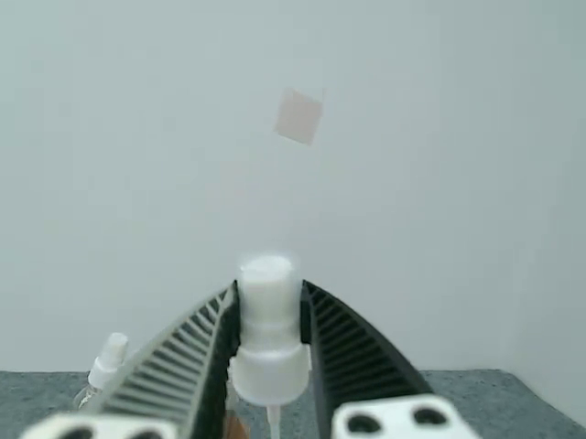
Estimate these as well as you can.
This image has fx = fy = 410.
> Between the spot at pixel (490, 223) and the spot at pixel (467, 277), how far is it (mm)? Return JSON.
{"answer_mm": 94}
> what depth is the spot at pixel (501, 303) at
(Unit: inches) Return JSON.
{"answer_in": 27.8}
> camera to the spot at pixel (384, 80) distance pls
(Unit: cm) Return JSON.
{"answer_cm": 54.4}
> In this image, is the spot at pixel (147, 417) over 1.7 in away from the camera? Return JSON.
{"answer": true}
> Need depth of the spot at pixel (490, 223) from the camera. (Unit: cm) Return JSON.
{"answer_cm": 65.4}
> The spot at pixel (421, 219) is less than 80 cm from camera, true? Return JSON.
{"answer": true}
